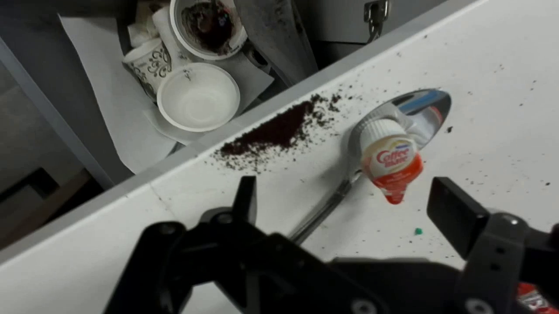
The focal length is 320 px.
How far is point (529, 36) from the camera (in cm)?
19.1
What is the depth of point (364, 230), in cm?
22.7
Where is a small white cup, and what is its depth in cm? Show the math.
Pixel: (148, 60)
Edge pixels: (138, 47), (164, 77)
Apparent size = √((164 − 138)² + (77 − 47)²) = 40 px
Real size ≈ 8.0 cm
Depth = focal length × real size ÷ apparent size = 320 × 8.0 ÷ 40 = 64.0 cm
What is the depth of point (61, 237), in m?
0.20
